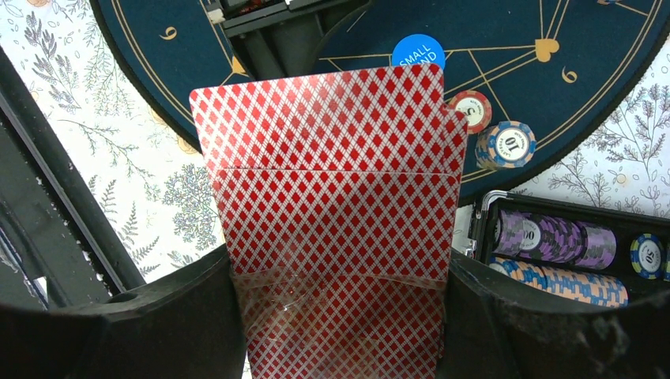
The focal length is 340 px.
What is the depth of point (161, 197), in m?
0.339
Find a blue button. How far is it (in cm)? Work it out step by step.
Location: (417, 50)
Endpoints: (394, 48), (443, 52)
Size in pixels = sqrt((443 - 394)**2 + (52 - 48)**2) = 49 px
Actual size ~ 4.6 cm
Distance = focal length * actual size / size in pixels = 340 * 4.6 / 49 = 31.9 cm
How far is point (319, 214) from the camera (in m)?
0.093
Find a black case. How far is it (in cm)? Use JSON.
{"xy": [629, 224], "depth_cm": 29.9}
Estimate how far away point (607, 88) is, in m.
0.319
